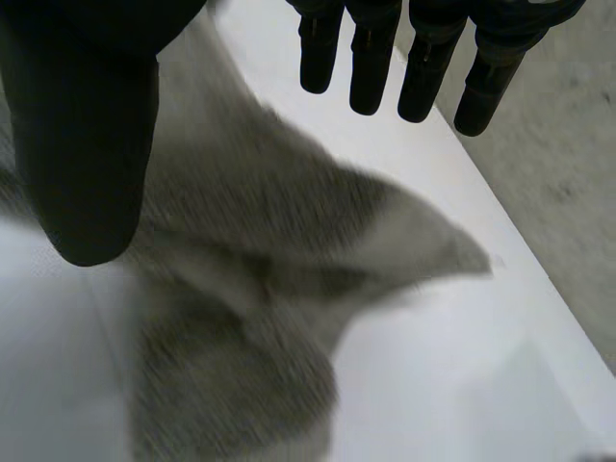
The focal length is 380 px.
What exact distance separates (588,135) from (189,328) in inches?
20.90

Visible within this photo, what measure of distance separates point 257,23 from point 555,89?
39.3cm

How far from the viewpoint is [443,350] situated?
278 millimetres

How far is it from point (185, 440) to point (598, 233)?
0.538 metres

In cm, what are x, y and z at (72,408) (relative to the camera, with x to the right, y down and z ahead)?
(-8.3, 6.5, 13.4)

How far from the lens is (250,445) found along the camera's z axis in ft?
0.544

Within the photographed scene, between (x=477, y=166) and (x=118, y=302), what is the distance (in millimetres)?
542

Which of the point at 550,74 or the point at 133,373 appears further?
the point at 550,74

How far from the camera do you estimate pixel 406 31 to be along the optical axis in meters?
0.611

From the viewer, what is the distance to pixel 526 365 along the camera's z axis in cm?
34.6

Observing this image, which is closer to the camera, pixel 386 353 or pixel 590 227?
pixel 386 353

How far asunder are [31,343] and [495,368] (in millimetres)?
318

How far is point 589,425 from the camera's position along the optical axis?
365 mm

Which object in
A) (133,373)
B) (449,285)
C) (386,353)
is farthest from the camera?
(449,285)

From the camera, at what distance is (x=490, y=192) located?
1.804 feet

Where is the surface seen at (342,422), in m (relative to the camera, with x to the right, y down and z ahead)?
(0.020, 0.101, 0.196)

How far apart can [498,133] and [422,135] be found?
14.5 centimetres

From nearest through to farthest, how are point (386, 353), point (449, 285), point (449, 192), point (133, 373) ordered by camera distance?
point (133, 373), point (386, 353), point (449, 285), point (449, 192)

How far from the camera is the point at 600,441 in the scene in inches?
14.30

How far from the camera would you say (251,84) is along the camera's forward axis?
29.7 centimetres

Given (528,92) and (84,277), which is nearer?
(84,277)

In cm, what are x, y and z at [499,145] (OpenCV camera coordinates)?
(27.9, -11.8, 54.2)

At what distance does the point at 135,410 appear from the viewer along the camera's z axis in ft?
0.481
